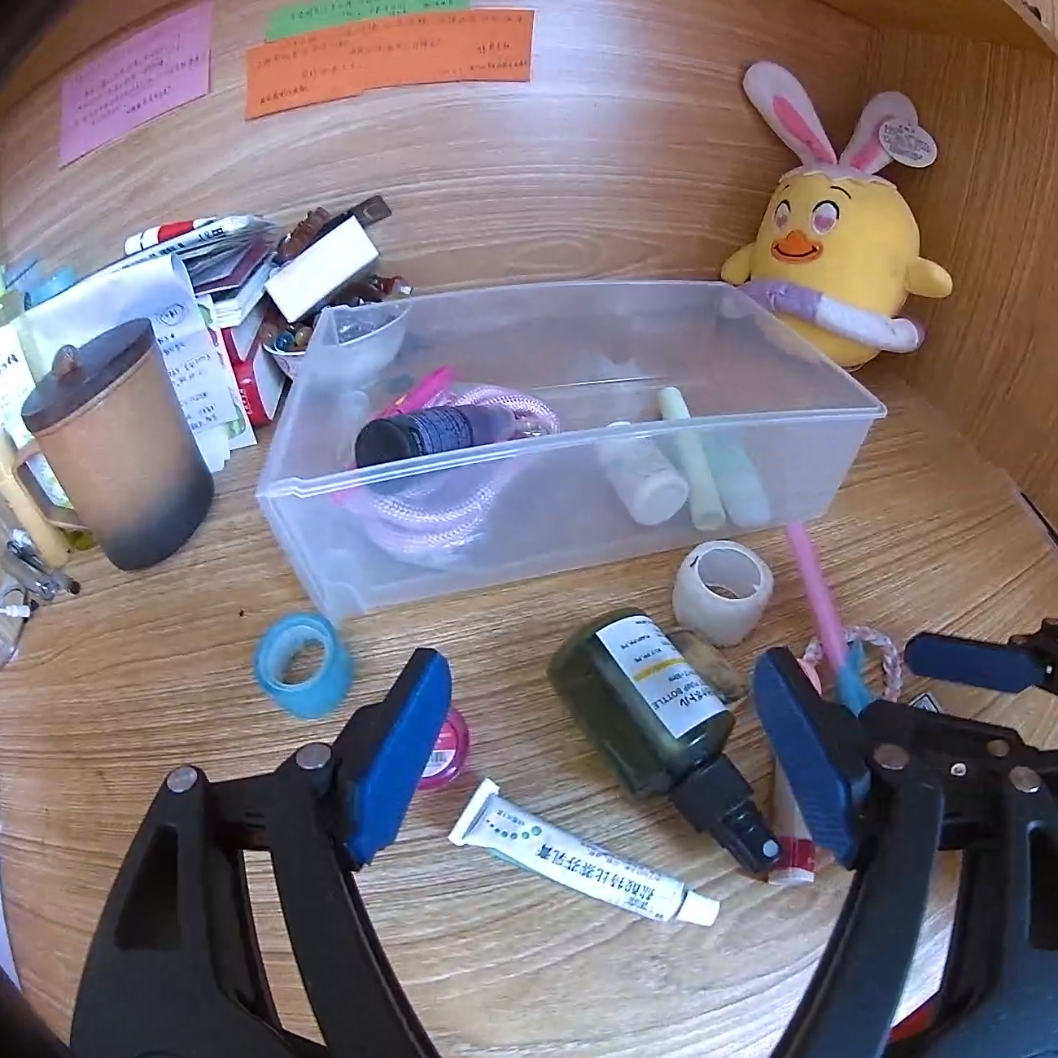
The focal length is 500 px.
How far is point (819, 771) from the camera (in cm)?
7.3
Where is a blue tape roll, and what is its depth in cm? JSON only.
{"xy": [316, 696], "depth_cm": 15.4}
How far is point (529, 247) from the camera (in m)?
0.36
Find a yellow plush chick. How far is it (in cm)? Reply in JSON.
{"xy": [837, 262], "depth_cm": 30.0}
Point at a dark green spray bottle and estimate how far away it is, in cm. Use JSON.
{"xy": [646, 710], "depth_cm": 13.5}
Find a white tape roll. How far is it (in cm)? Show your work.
Position in the image: (723, 582)
Endpoints: (680, 566), (761, 614)
Size in pixels = sqrt((761 - 680)^2 + (614 - 566)^2) = 94 px
True size ≈ 3.7 cm
Distance = focal length * true size / size in pixels = 500 * 3.7 / 94 = 19.7 cm
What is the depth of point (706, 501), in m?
0.21
